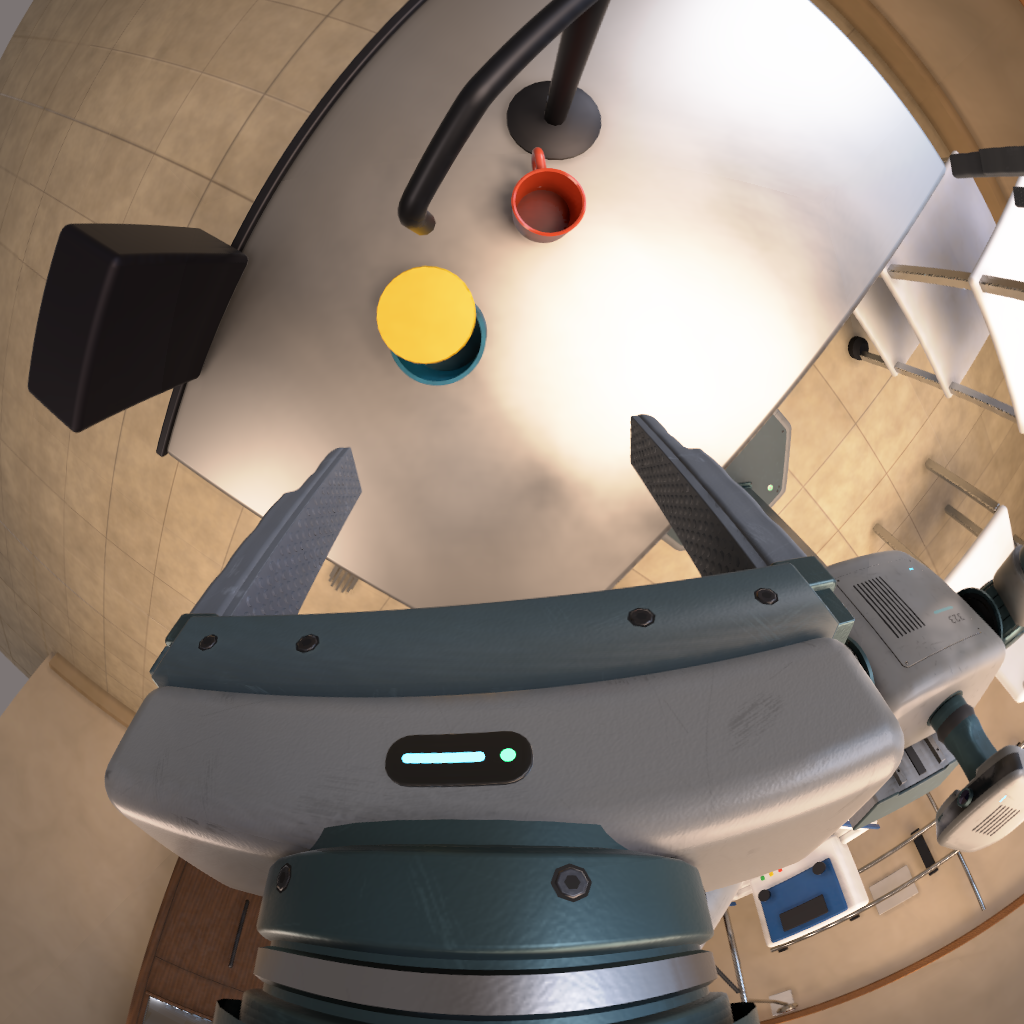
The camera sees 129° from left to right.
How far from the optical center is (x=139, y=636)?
197.0 cm

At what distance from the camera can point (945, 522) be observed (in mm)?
1656

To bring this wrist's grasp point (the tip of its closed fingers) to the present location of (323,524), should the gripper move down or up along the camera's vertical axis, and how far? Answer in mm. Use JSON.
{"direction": "down", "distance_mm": 32}

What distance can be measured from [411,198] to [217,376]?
1.616ft

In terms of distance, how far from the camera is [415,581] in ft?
2.436

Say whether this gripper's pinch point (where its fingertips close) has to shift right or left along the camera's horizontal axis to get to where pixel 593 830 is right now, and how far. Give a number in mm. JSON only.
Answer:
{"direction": "right", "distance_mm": 18}

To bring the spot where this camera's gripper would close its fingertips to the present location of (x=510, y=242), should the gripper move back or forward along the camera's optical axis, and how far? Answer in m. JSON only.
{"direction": "forward", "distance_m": 0.300}

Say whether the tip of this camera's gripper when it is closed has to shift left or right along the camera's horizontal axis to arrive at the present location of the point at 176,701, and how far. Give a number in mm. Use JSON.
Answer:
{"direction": "left", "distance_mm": 49}

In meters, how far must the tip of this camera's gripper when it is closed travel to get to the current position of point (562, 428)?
0.434

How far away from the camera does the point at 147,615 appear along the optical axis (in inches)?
74.27

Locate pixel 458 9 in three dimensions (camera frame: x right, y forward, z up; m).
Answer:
(-0.071, 0.335, 0.668)

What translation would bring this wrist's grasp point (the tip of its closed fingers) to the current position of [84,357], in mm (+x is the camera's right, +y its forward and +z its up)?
(-420, 89, 128)

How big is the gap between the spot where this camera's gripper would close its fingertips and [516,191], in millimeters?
367

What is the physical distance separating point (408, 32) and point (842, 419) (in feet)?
5.940

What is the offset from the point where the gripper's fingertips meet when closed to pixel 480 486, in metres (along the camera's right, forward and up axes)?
(-0.037, 0.457, 0.010)

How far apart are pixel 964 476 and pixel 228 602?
9.268 feet

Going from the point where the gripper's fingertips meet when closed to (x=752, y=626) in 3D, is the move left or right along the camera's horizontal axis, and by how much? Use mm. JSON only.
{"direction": "right", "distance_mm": 49}

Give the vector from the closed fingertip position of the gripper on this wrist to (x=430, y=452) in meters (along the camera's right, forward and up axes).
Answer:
(-0.107, 0.432, 0.058)

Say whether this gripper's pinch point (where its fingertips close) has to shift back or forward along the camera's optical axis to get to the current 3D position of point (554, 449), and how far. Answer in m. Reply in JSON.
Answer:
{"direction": "forward", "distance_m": 0.432}

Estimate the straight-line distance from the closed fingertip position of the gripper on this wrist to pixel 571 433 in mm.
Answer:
439
